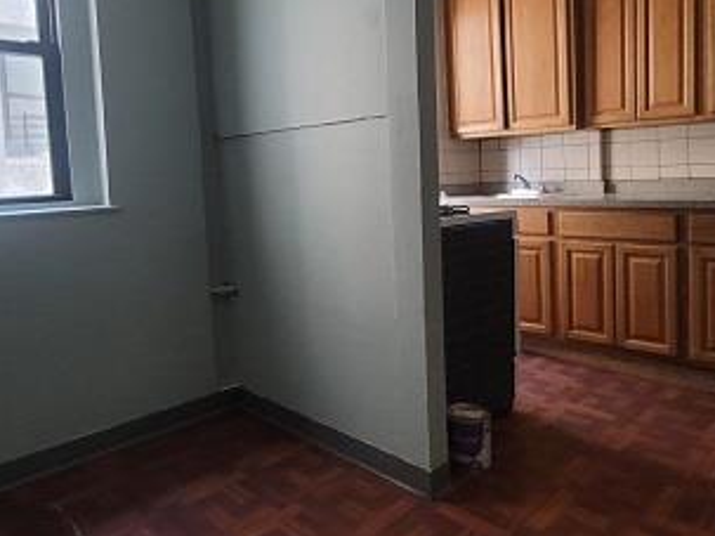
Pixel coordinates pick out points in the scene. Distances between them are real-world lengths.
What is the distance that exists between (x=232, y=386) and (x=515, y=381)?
138cm

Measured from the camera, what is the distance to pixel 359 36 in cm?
199

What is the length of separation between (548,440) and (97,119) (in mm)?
2257

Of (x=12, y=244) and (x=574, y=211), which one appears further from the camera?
(x=574, y=211)

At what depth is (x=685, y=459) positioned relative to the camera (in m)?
2.21

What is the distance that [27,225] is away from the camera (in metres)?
2.20

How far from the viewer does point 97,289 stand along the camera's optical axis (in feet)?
7.89

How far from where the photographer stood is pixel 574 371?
10.4 feet

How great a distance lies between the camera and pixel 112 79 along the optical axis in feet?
7.67

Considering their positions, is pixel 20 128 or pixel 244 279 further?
pixel 244 279

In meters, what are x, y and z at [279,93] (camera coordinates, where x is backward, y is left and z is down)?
(-2.34, 0.32, -0.73)

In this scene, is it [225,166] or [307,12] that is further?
[225,166]

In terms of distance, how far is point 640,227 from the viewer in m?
2.91

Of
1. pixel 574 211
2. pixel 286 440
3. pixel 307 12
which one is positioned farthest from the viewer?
pixel 574 211

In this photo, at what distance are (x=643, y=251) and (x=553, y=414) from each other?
96 cm

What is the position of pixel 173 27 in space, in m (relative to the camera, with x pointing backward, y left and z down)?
(-2.49, 0.81, -1.07)

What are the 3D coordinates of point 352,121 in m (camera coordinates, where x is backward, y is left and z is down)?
(-2.07, 0.02, -0.54)

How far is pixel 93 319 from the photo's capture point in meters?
2.41

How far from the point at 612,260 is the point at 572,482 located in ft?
4.49

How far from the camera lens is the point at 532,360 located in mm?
3384

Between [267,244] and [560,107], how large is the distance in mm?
1964

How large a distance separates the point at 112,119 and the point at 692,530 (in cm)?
250

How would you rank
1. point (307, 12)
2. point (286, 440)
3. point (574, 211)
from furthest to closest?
point (574, 211)
point (286, 440)
point (307, 12)
